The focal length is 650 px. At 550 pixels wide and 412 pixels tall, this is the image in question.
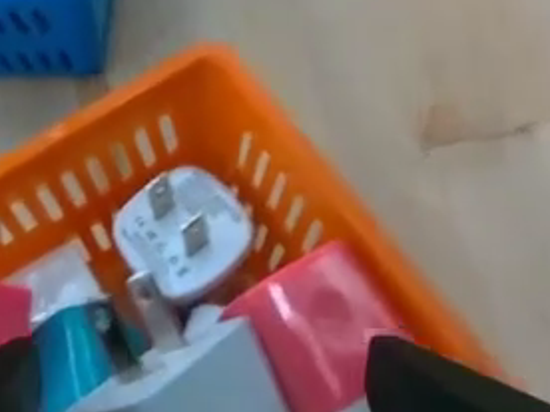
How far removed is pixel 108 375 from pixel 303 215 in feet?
0.18

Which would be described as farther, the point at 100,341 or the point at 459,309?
the point at 459,309

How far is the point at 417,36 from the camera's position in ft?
0.73

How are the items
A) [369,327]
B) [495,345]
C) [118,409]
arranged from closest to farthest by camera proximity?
1. [118,409]
2. [369,327]
3. [495,345]

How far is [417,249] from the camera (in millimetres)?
191

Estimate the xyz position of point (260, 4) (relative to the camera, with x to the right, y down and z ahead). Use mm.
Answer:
(-6, -68, 227)

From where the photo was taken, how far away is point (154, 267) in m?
0.15

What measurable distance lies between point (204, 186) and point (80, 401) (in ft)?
0.20

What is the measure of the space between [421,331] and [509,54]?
0.12 metres

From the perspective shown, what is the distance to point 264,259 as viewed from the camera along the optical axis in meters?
0.17

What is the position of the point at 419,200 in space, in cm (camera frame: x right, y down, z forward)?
(4.0, -0.1, 19.7)

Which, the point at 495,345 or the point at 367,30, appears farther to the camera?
the point at 367,30

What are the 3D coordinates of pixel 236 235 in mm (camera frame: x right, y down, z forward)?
(-9, 7, 149)

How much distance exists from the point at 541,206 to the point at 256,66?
94mm

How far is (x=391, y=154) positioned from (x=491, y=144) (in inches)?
1.12

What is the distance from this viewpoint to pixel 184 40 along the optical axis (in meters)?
0.22

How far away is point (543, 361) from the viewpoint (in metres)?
0.18

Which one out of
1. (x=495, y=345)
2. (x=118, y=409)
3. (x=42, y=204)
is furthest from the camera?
(x=495, y=345)

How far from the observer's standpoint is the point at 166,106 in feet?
0.50

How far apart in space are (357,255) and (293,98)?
91 mm

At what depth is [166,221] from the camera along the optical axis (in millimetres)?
151

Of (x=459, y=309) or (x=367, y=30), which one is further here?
(x=367, y=30)

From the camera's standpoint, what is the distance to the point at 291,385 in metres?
0.12
